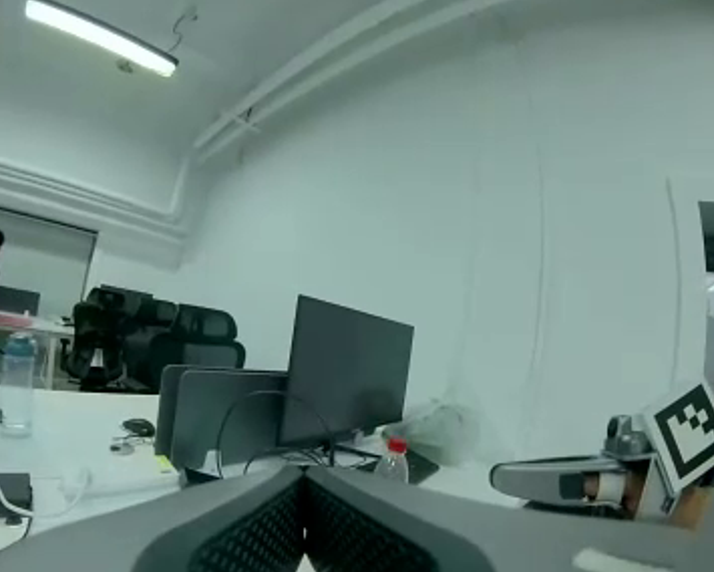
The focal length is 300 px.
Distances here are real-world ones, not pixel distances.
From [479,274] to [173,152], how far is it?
3.446 m

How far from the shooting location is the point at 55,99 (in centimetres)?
190.2

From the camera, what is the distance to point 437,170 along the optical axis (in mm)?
1538

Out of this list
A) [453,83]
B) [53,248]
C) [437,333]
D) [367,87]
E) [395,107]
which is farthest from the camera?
[53,248]

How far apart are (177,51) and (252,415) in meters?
3.115

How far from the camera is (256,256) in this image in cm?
230.1

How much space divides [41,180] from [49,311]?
1389mm

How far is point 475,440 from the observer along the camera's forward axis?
1.058m

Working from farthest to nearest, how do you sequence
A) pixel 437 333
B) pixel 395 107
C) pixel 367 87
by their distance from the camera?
pixel 367 87 → pixel 395 107 → pixel 437 333

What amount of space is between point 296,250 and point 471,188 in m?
1.159

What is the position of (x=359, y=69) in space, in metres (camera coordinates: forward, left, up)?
(2.145, -0.068, 1.681)

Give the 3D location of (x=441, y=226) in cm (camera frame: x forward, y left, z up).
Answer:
(145.3, -40.4, 28.3)

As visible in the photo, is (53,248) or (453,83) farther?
(53,248)

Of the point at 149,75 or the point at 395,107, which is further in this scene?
the point at 149,75

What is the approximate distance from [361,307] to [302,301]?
960 mm

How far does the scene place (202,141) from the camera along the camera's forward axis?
2.695 meters

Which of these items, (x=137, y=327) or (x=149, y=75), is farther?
(x=149, y=75)

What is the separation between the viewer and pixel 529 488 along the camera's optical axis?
7.66 inches

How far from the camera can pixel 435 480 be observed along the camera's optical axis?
81.2cm

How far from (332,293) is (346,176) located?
0.769 m

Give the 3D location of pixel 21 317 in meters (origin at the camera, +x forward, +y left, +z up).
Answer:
(1.742, 3.028, -0.207)

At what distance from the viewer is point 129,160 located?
102.50 inches

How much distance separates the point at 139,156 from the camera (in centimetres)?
268.7
